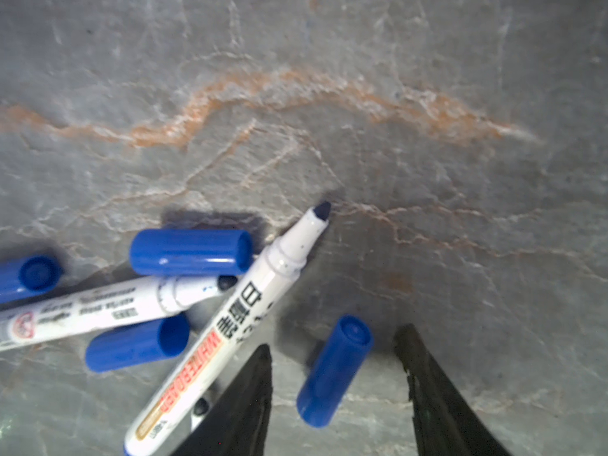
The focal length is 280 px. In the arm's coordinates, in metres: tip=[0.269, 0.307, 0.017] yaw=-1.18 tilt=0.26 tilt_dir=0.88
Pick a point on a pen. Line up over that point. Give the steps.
Pen: at (274, 273)
Going straight down, the gripper lands at: (337, 359)
Offset right in the picture: about -0.018 m
Offset up in the picture: about 0.033 m
Picture right, in the arm's axes = (cos(yaw), sin(yaw)) = (cos(-1.18), sin(-1.18)) = (0.381, -0.925)
Picture up, in the arm's axes = (-sin(yaw), cos(yaw)) = (0.925, 0.381)
Move = offset right * picture right + offset up * picture up = -0.018 * (0.381, -0.925) + 0.033 * (0.925, 0.381) = (0.024, 0.029) m
Target = tip + move = (0.269, 0.307) + (0.024, 0.029) = (0.293, 0.336) m
Distance to move = sqrt(0.024^2 + 0.029^2) = 0.038 m
Lined up to begin with (within 0.02 m)? 0.038 >= 0.02, so no
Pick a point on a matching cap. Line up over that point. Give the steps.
Matching cap: at (167, 252)
Going straight down, the gripper lands at: (337, 359)
Offset right in the picture: about -0.051 m
Offset up in the picture: about 0.037 m
Picture right, in the arm's axes = (cos(yaw), sin(yaw)) = (cos(-1.18), sin(-1.18)) = (0.381, -0.925)
Picture up, in the arm's axes = (-sin(yaw), cos(yaw)) = (0.925, 0.381)
Move = offset right * picture right + offset up * picture up = -0.051 * (0.381, -0.925) + 0.037 * (0.925, 0.381) = (0.015, 0.061) m
Target = tip + move = (0.269, 0.307) + (0.015, 0.061) = (0.284, 0.368) m
Distance to move = sqrt(0.015^2 + 0.061^2) = 0.063 m
Lined up to begin with (within 0.02 m)? 0.063 >= 0.02, so no
